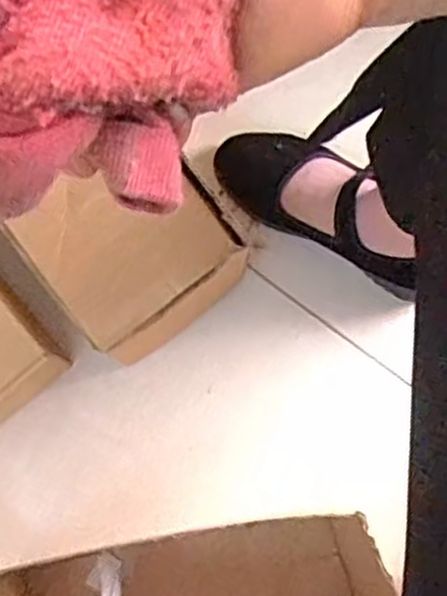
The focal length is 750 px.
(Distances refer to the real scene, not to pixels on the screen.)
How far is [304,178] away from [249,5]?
18.32 inches

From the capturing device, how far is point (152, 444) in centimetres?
65.3

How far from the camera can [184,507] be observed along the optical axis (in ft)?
2.099

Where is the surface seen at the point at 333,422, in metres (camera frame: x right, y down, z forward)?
(0.097, 0.111, 0.671)

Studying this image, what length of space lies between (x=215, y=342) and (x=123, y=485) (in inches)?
5.88

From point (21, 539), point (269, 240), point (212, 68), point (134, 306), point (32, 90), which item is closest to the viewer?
point (32, 90)

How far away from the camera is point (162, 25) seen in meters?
0.178

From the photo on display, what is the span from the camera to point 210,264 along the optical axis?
546 millimetres

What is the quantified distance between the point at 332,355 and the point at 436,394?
0.248 metres

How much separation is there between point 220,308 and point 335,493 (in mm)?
190

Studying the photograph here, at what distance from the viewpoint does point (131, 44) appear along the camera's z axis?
0.173m

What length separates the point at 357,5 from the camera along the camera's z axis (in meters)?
0.202

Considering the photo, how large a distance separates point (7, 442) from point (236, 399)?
206mm

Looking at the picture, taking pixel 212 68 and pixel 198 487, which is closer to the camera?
pixel 212 68

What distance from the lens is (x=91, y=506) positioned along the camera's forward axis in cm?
63.3

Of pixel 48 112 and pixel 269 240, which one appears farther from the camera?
pixel 269 240

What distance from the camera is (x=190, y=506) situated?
0.641 m

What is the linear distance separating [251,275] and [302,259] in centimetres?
5.2

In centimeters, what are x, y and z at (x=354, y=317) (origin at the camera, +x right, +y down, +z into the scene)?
(11.9, 1.8, 69.1)

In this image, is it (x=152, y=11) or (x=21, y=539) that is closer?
(x=152, y=11)

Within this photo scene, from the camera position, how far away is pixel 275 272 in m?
0.696

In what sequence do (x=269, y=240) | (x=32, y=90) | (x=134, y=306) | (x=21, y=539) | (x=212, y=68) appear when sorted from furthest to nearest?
(x=269, y=240) > (x=21, y=539) > (x=134, y=306) > (x=212, y=68) > (x=32, y=90)

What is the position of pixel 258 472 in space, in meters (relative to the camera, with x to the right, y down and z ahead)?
(0.030, 0.153, 0.657)
